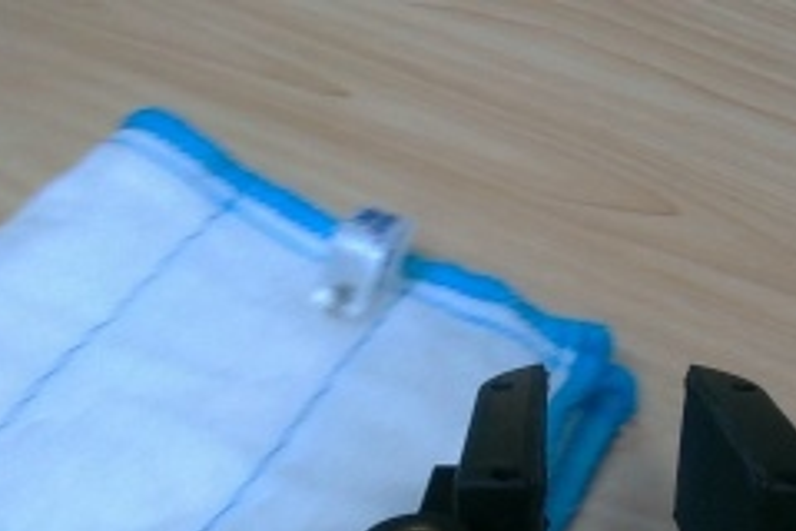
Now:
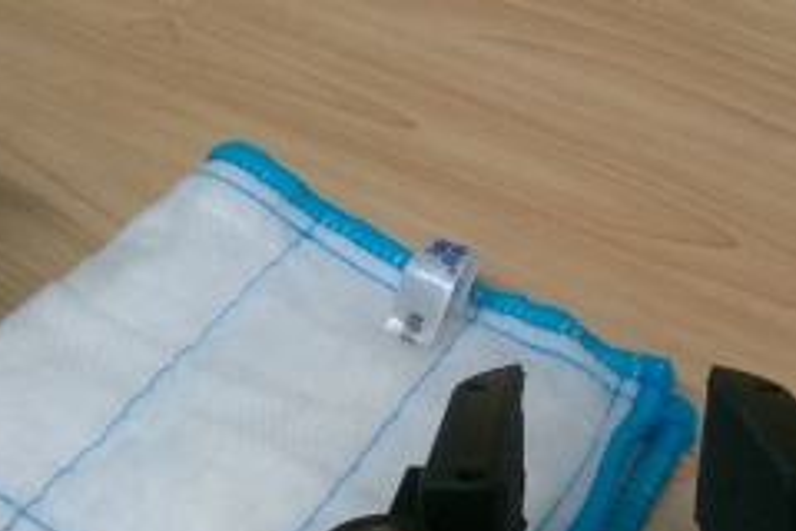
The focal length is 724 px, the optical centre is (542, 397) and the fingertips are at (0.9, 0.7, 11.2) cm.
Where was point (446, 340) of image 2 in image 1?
[377, 312]
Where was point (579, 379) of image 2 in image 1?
[515, 348]
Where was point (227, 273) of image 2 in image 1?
[143, 246]
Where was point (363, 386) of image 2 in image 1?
[289, 361]
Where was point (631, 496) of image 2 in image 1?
[571, 466]
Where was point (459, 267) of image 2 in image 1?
[389, 237]
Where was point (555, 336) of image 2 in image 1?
[491, 306]
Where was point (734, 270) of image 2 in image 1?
[674, 238]
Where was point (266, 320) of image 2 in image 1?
[186, 294]
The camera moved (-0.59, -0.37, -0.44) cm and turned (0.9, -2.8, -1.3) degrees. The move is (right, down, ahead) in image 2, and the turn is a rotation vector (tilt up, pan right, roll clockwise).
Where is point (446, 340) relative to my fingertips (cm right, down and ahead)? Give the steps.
Match in image 1: (377, 312)
Lens distortion: small
With the camera's turn undone = (377, 312) rotated by (-0.9, 2.8, 1.3) degrees = (416, 321)
Shift in x = 416 - 446 = -30 px
Pixels from centre = 416 - 542 = -126 px
Depth = (focal length * move right - pixels from centre * move ahead) / shift = (724 * (-0.59) - (-126) * (-0.44)) / (-30) = (-427.16 - 55.44) / (-30) = -482.6 / (-30) = 16.1 cm
Right of the camera = (x - centre x) * depth / focal length = (446 - 542) * 16.1 / 724 = -2.1 cm
Down from the camera = (y - centre y) * depth / focal length = (340 - 397) * 16.1 / 724 = -1.3 cm
Offset = (right, down, depth) - fingertips = (-2.1, -1.3, 16.1) - (0.9, 0.7, 11.2) = (-3.0, -2.0, 4.9) cm
If I closed now, would that point be between the fingertips? no
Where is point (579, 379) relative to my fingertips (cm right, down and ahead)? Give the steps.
Match in image 1: (515, 348)
Lens distortion: small
With the camera's turn undone = (515, 348) rotated by (-0.9, 2.8, 1.3) degrees = (551, 359)
Shift in x = 551 - 579 = -28 px
Pixels from centre = 551 - 542 = 9 px
Depth = (focal length * move right - pixels from centre * move ahead) / shift = (724 * (-0.59) - 9 * (-0.44)) / (-28) = (-427.16 - (-3.96)) / (-28) = -423.2 / (-28) = 15.1 cm
Right of the camera = (x - centre x) * depth / focal length = (579 - 542) * 15.1 / 724 = 0.8 cm
Down from the camera = (y - centre y) * depth / focal length = (379 - 397) * 15.1 / 724 = -0.4 cm
Offset = (right, down, depth) - fingertips = (0.8, -0.4, 15.1) - (0.9, 0.7, 11.2) = (-0.1, -1.1, 3.9) cm
If I closed now, would that point be between the fingertips? no
